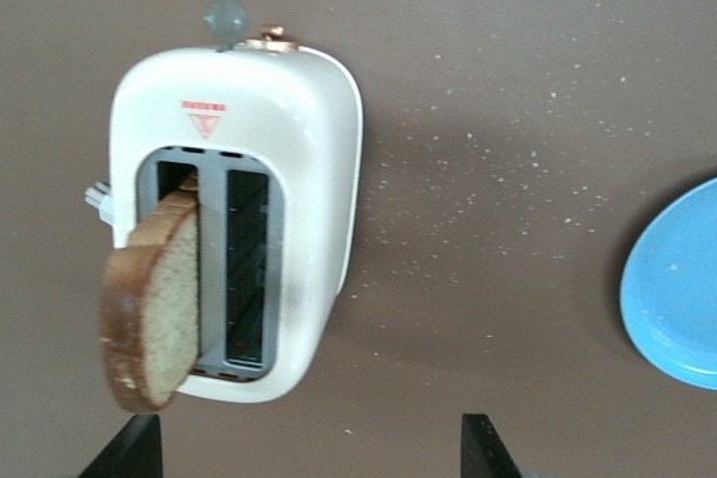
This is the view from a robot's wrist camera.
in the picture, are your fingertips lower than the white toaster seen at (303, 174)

Yes.

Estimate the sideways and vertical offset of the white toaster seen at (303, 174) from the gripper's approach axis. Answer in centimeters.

It's 1.2 cm left and 8.3 cm up in the gripper's frame.

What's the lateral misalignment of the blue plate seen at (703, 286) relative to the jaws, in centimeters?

Maybe 31.0 cm right.

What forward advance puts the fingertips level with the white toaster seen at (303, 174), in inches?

4.7 in.

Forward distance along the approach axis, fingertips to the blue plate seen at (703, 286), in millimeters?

261 mm more.

